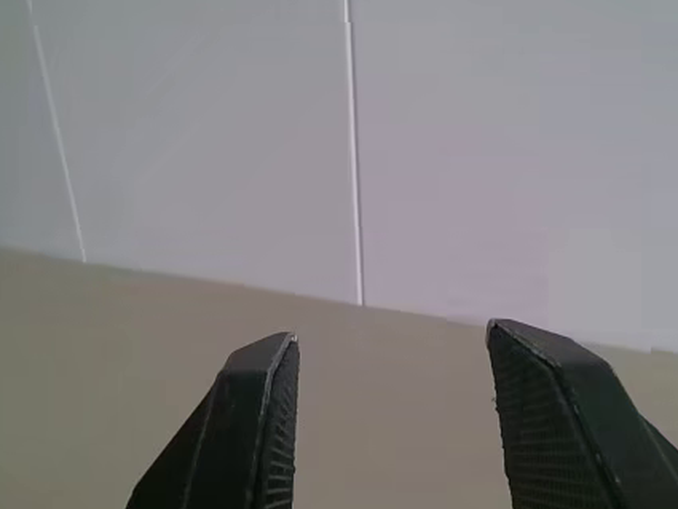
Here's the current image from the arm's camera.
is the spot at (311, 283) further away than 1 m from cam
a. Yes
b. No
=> b
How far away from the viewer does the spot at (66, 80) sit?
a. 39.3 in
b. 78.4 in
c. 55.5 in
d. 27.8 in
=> d
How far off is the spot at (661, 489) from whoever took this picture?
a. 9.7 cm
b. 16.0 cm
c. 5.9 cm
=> c
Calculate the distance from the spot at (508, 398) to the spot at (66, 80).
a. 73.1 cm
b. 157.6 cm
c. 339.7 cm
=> a
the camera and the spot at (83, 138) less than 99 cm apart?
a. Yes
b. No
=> a
